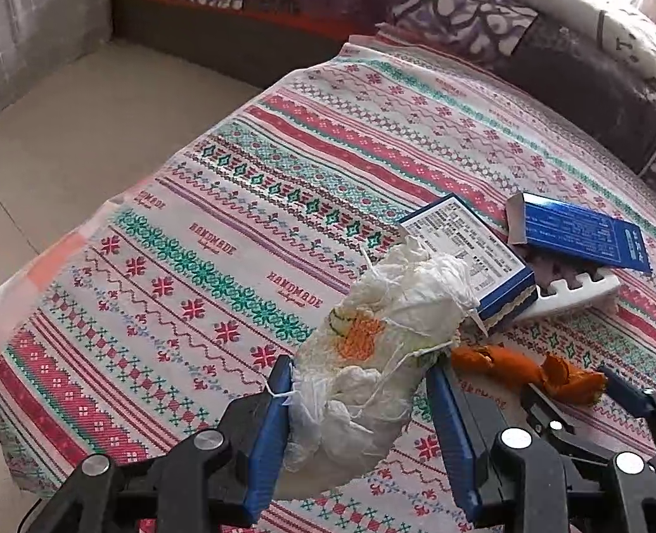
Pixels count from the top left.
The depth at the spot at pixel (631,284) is 298 mm.
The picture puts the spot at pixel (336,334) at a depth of 111 mm.
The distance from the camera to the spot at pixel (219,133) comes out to 327 mm.
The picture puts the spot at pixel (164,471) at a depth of 66 mm.
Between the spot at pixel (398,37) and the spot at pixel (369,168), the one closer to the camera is the spot at pixel (369,168).
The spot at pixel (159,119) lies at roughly 766 mm from the camera.
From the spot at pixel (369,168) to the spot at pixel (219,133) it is 138 mm.
